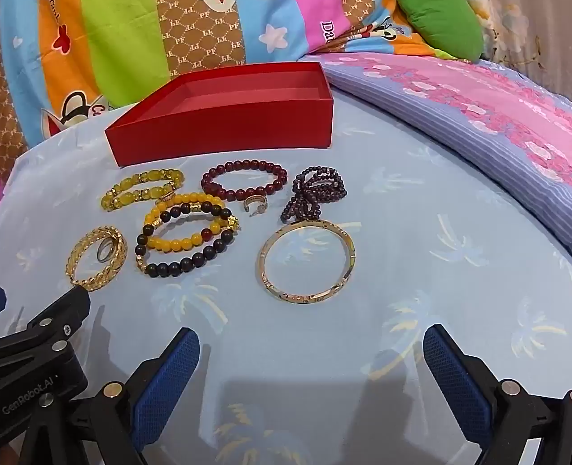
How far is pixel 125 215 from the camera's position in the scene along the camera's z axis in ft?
0.693

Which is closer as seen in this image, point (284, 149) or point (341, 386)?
point (341, 386)

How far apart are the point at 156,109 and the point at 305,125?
245 mm

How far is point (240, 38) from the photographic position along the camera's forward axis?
41.4 cm

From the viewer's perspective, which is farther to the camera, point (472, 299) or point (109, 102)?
point (109, 102)

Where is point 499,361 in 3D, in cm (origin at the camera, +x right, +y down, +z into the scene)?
(10.9, 6.5, 10.1)

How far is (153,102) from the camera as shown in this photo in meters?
0.337

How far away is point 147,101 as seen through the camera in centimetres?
32.1

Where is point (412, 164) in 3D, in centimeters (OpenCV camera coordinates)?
(11.7, -6.5, 23.6)

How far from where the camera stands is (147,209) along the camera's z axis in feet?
0.698

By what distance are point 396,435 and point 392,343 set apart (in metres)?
0.046

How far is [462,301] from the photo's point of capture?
0.429ft

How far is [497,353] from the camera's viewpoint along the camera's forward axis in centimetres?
10.4

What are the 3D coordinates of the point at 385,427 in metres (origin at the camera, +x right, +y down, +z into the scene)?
(0.040, 0.082, 0.090)

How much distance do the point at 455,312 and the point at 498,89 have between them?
567mm

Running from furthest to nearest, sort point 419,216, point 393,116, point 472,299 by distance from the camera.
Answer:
point 393,116
point 419,216
point 472,299

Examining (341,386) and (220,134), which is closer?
(341,386)

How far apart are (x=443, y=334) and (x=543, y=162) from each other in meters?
0.260

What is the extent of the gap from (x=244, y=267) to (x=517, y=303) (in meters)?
0.172

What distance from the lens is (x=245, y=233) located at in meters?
0.183

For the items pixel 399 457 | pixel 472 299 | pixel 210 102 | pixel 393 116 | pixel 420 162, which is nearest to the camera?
pixel 399 457

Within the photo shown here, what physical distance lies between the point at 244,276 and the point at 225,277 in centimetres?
1.1

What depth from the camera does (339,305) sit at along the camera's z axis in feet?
0.455
